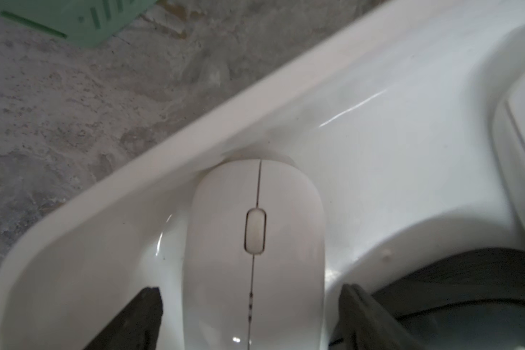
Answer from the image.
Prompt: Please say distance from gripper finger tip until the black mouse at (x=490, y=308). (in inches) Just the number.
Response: 3.3

